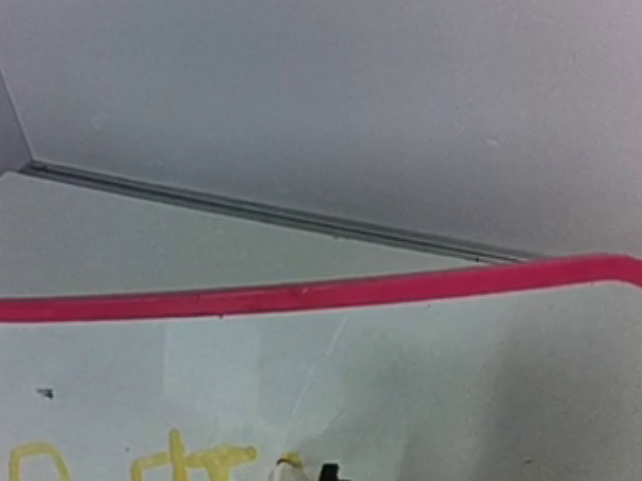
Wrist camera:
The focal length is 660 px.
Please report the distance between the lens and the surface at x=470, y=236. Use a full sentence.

From where the picture was taken, the surface at x=470, y=236 is about 57.7 centimeters away.

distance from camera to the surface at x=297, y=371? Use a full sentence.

The camera sees the surface at x=297, y=371 at a depth of 15.7 centimeters.

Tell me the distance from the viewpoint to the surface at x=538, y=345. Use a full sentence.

Looking through the camera, the surface at x=538, y=345 is about 14.2 centimeters away.

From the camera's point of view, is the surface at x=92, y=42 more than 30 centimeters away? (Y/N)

Y

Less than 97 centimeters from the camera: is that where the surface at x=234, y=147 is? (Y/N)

Y

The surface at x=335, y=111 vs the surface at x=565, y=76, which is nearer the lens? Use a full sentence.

Measured from the camera, the closer of the surface at x=335, y=111 and the surface at x=565, y=76 is the surface at x=565, y=76.

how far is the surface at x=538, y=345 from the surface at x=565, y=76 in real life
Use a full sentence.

The vector from the surface at x=565, y=76 to the surface at x=538, y=345 has a length of 36.1 centimeters.

